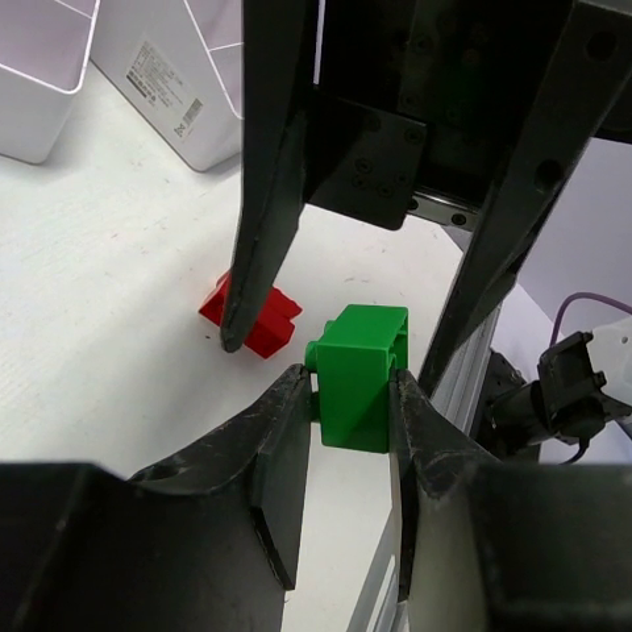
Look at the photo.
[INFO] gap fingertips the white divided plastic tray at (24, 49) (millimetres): 327
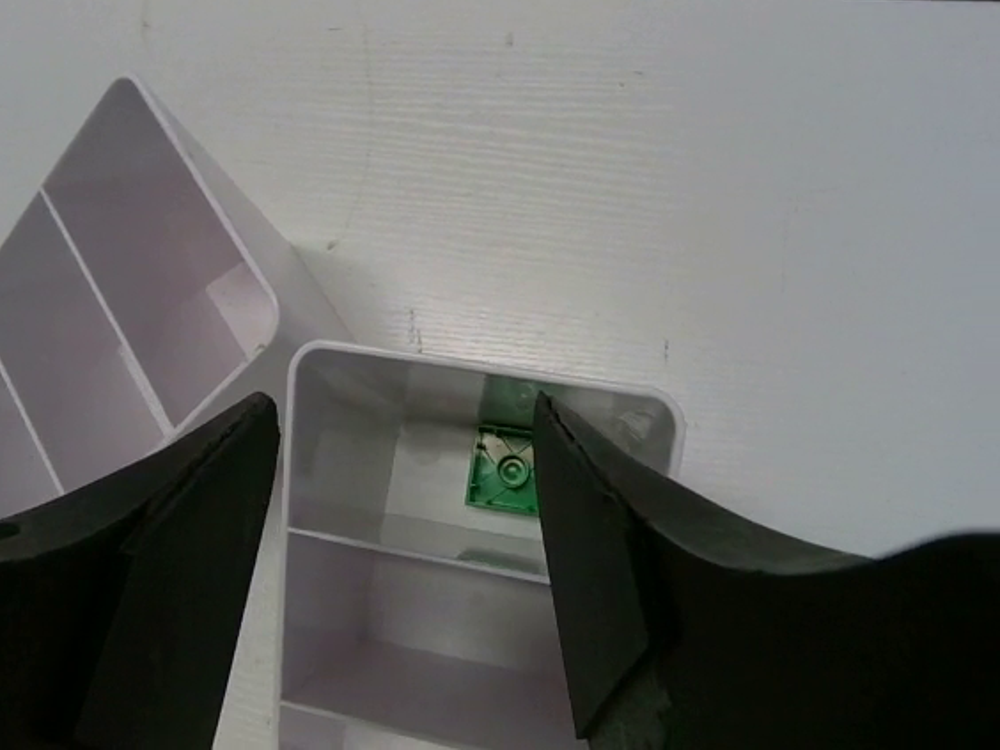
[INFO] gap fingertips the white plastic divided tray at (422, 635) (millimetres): 164
